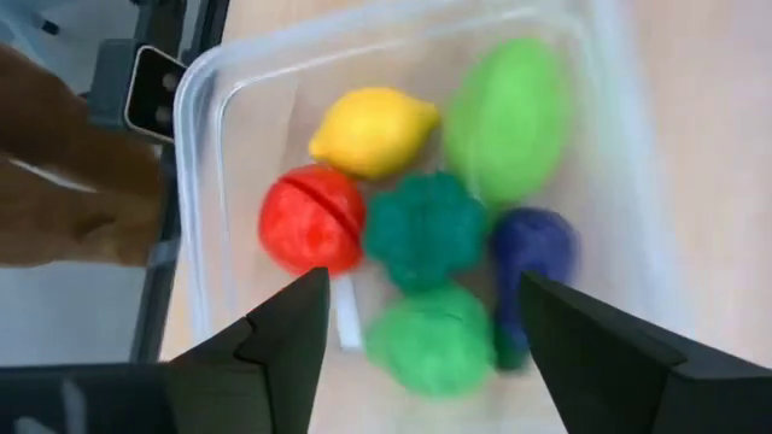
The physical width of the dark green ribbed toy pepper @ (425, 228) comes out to 4.4 centimetres.
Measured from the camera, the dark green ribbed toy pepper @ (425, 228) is 14.7 centimetres away.
